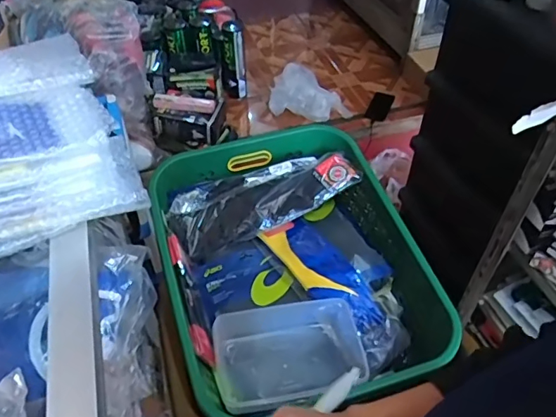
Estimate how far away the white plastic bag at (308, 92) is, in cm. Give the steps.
Edge pixels: (268, 101), (352, 113)
Real span ≈ 29.5 cm
Apparent span = sqrt((352 - 268)^2 + (113 - 101)^2) = 85 px
Focal length ≈ 480 px
Distance from the camera = focal length * real span / apparent span = 480 * 29.5 / 85 = 166.6 cm
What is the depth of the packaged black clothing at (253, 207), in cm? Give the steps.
Edge pixels: (173, 233), (344, 157)
Real span ≈ 38.8 cm
Apparent span = sqrt((344 - 173)^2 + (233 - 157)^2) = 187 px
Distance from the camera = focal length * real span / apparent span = 480 * 38.8 / 187 = 99.6 cm
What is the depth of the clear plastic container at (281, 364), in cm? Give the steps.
Edge pixels: (213, 374), (364, 349)
Real span ≈ 24.7 cm
Apparent span = sqrt((364 - 213)^2 + (374 - 349)^2) = 153 px
Distance from the camera = focal length * real span / apparent span = 480 * 24.7 / 153 = 77.5 cm
